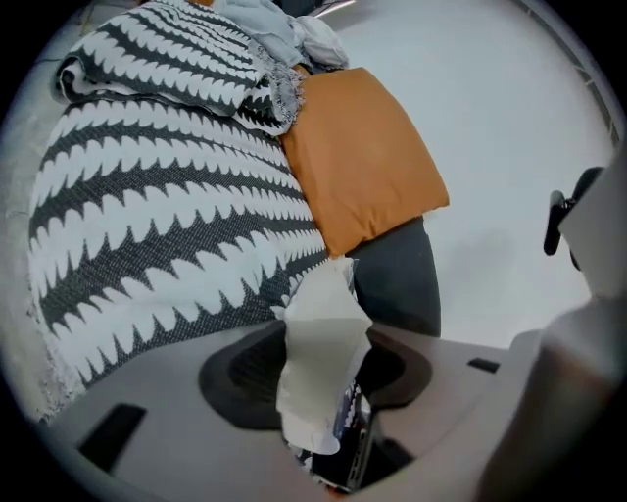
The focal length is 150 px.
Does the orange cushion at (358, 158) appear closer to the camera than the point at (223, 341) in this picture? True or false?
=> false
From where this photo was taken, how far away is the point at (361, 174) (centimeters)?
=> 26.8 cm.
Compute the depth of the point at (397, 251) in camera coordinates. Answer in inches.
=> It's roughly 15.9 in from the lens.
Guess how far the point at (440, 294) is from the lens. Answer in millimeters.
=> I'd estimate 406 mm.
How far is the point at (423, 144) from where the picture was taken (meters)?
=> 0.254 m, roughly.
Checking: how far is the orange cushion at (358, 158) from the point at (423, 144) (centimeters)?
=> Just about 17.7 cm.
